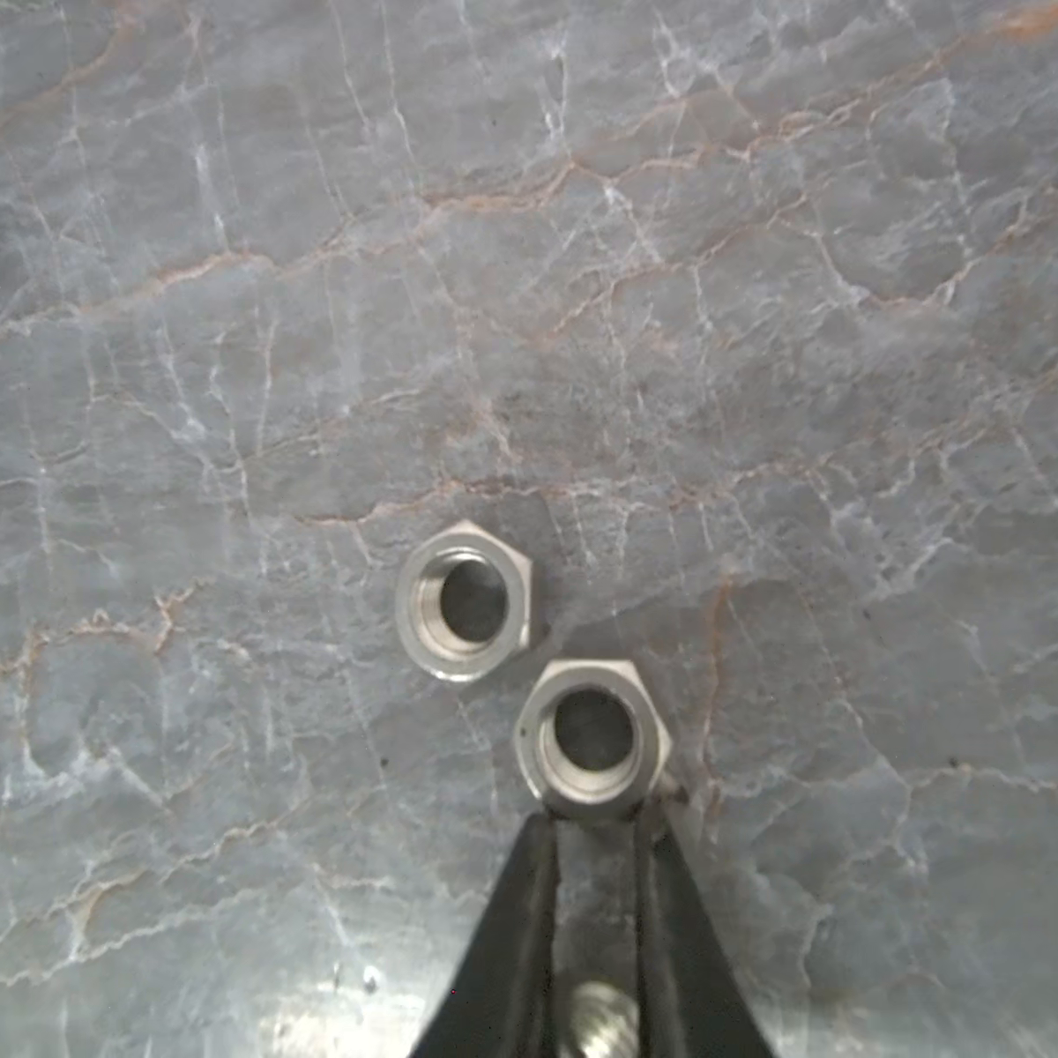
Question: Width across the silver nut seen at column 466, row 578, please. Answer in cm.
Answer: 2.6

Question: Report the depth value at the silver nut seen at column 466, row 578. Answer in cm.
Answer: 11.3

